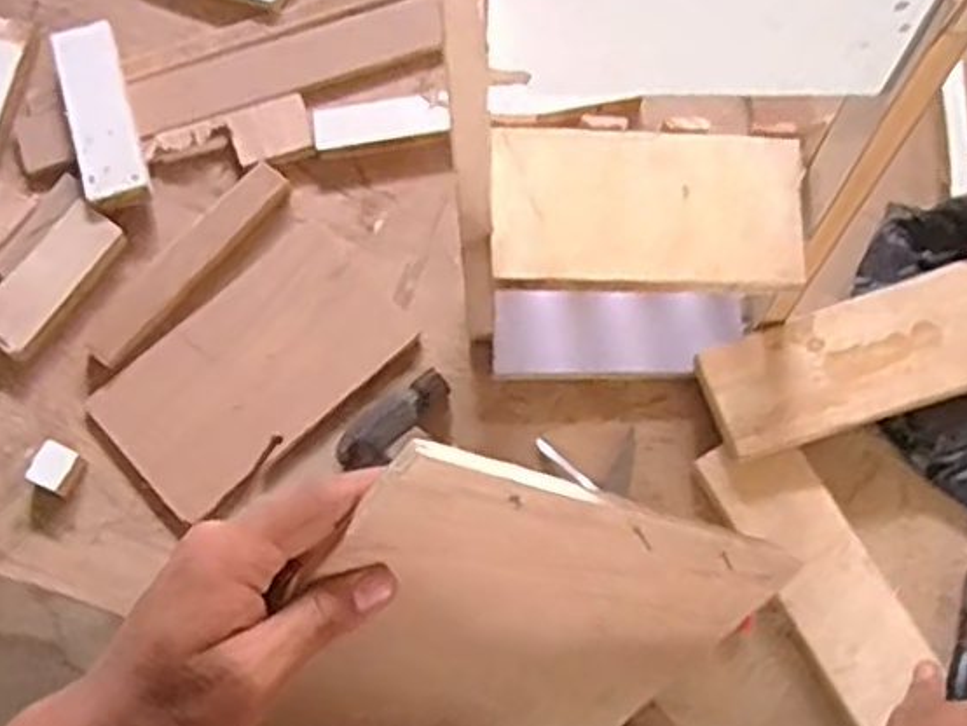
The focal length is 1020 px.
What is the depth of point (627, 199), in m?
0.575
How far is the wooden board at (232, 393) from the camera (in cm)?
73.0
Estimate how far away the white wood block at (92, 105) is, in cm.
76.5
